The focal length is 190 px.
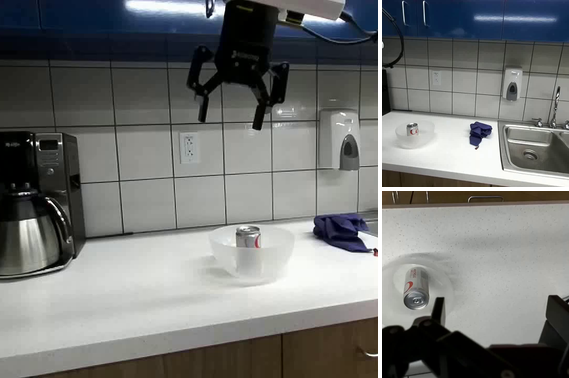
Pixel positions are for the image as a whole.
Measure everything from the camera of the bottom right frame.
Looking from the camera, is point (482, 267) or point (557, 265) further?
point (557, 265)

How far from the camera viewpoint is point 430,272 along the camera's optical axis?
0.495m

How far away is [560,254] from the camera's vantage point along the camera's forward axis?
1.842ft

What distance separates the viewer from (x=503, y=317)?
664 mm

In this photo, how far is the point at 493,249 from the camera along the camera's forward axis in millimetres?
501

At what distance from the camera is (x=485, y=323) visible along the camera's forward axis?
658 mm

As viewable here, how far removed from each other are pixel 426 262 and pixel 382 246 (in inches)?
4.24

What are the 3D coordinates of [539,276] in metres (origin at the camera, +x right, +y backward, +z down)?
(0.192, -0.592, -0.024)

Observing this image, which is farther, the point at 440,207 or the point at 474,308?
the point at 474,308

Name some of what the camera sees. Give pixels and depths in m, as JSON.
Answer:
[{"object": "can", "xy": [417, 286], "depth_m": 0.403}]

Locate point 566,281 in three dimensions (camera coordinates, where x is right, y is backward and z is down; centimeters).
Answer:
(28.8, -63.0, -1.0)

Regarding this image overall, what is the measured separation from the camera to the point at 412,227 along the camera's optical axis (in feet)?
1.369

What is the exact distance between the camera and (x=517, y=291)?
0.607 meters

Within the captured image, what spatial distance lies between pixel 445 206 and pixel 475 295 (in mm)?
270

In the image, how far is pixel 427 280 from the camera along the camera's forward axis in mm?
455

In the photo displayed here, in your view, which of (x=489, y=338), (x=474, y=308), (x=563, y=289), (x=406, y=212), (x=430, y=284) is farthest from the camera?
(x=489, y=338)

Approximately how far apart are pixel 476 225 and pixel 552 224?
0.655 ft

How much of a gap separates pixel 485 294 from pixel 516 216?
23.7cm
